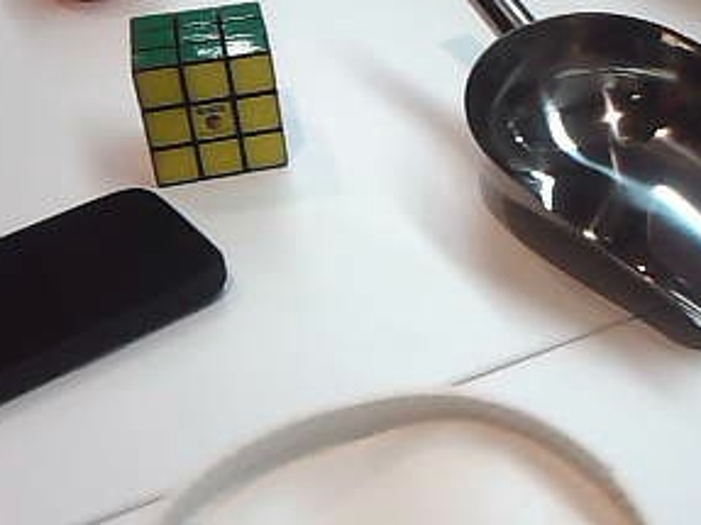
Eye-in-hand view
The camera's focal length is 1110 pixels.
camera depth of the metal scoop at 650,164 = 43 cm
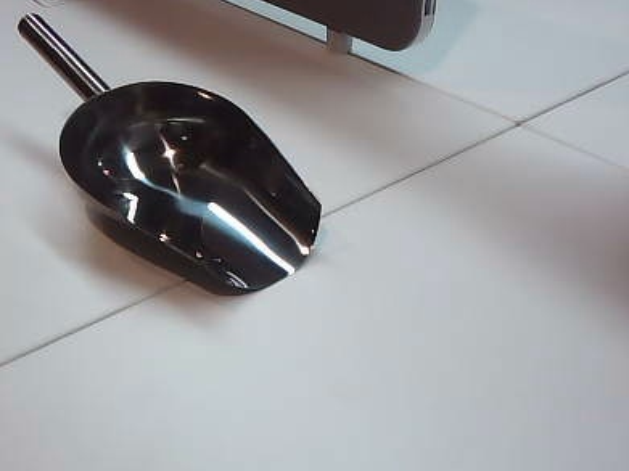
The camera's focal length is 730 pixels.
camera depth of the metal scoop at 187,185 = 44 cm
